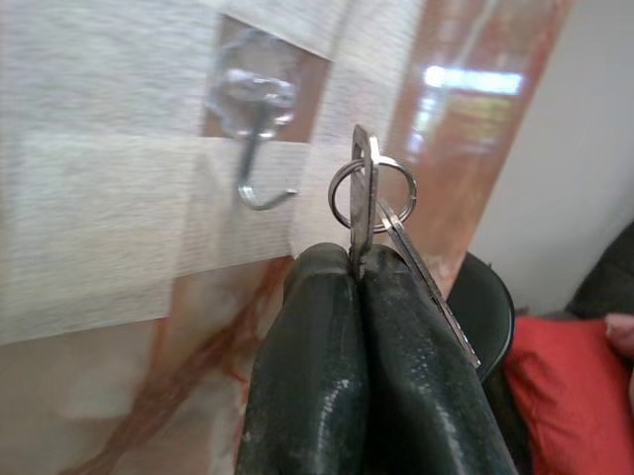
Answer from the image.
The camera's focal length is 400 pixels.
depth at the spot at (198, 121): 3 in
camera depth of the spot at (152, 342): 4 in
the spot at (6, 216) distance to camera: 3 in
